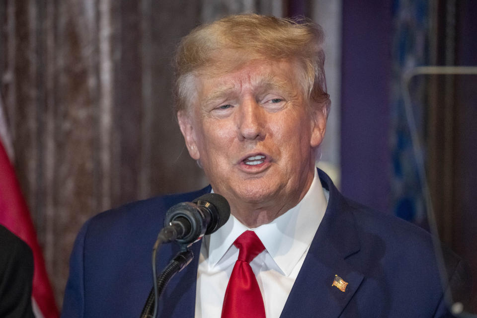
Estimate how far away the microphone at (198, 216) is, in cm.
341.0
